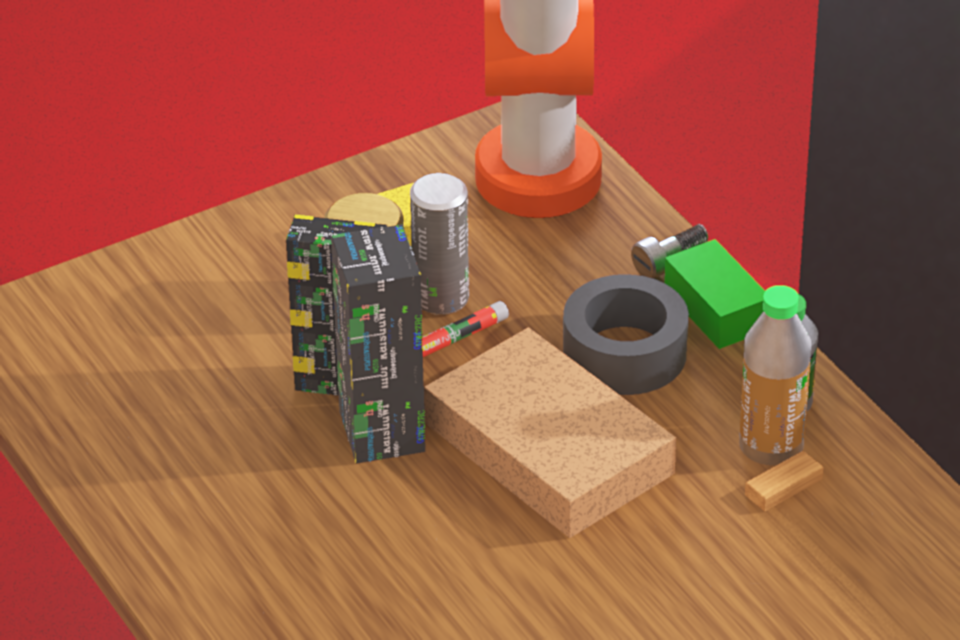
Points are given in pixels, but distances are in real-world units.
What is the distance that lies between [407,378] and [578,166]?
410mm

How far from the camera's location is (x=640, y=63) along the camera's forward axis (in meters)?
4.572

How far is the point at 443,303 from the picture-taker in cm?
315.0

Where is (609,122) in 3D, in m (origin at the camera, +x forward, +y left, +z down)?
(4.473, -0.172, -0.263)

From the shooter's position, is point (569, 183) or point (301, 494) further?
point (569, 183)

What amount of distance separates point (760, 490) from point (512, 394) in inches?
9.43

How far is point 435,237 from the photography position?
3.098 m

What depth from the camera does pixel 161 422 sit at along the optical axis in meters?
3.054

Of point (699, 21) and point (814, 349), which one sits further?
point (699, 21)

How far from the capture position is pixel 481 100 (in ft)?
14.803

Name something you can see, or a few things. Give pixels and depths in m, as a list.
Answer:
- can (440, 242): 3.101 m

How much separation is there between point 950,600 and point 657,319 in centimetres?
41.9

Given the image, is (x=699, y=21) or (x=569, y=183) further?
(x=699, y=21)

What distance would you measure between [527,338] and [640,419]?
149 mm

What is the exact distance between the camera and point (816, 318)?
3.850 m

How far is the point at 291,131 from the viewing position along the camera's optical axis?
4464mm

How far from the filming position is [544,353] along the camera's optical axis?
305.4 cm

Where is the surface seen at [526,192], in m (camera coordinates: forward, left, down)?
(3.251, -0.045, -0.123)
